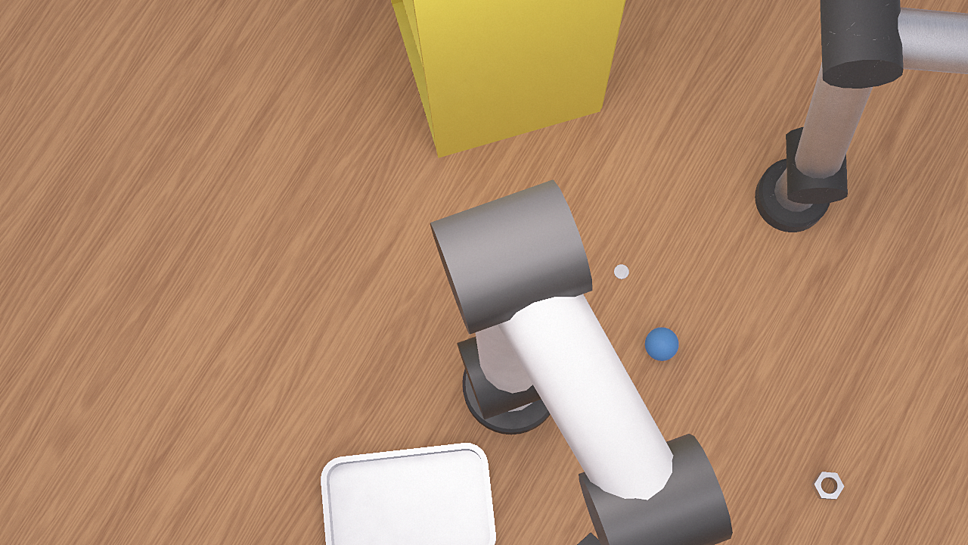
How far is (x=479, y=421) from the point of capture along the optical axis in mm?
1612

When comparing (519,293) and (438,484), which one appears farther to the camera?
(438,484)

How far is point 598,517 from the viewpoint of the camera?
1.056 meters

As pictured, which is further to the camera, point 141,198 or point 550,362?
point 141,198

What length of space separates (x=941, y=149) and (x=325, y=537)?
947 millimetres

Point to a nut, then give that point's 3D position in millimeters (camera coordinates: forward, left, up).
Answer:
(836,484), at (1605, -439, -263)

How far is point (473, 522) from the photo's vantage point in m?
1.611

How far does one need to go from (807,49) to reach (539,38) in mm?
499

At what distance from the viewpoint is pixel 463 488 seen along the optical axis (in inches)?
63.81

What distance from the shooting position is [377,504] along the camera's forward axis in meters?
1.618

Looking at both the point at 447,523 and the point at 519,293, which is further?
the point at 447,523

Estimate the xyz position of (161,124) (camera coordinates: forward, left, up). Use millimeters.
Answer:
(1735, 434, 199)

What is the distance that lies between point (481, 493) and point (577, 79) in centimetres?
52.8

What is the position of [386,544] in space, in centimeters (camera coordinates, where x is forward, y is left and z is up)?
(160.7, 12.2, -33.9)

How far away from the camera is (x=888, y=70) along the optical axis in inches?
45.56

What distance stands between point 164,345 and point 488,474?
452 mm

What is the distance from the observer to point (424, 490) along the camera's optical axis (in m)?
1.621

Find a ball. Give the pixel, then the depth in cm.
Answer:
(662,344), 161.8 cm

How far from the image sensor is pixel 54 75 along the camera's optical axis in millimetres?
1753
